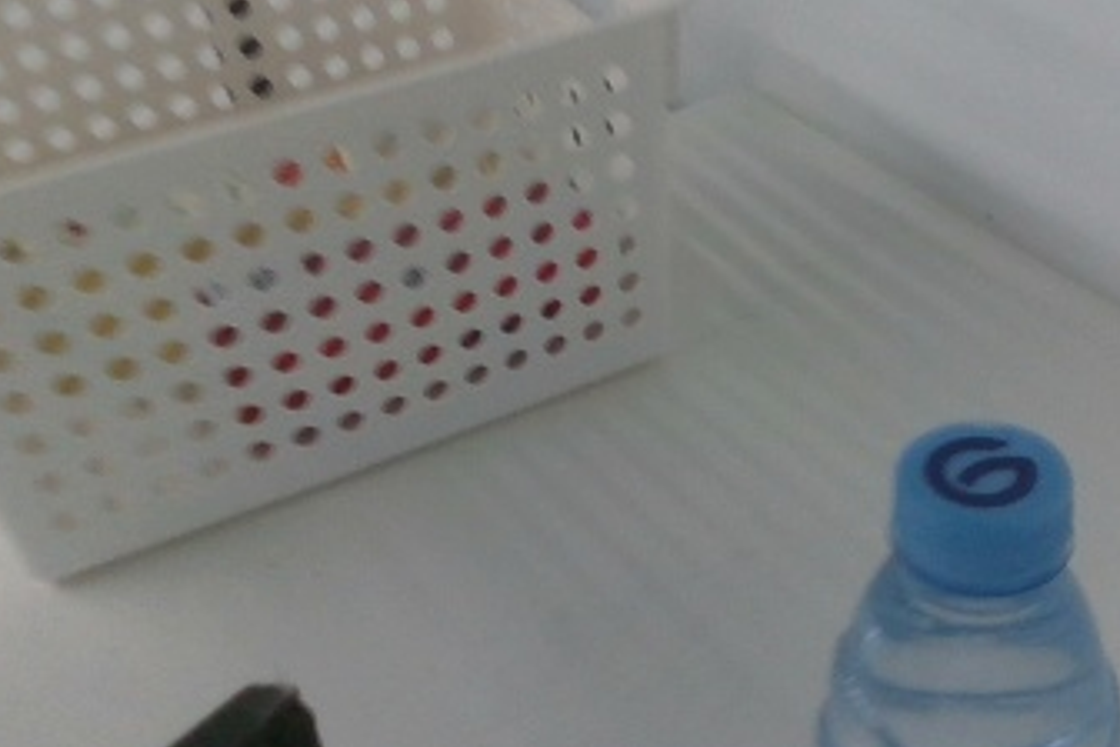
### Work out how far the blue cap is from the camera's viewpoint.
26.4 cm.

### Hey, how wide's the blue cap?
3.1 cm.

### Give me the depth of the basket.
42.3 cm.

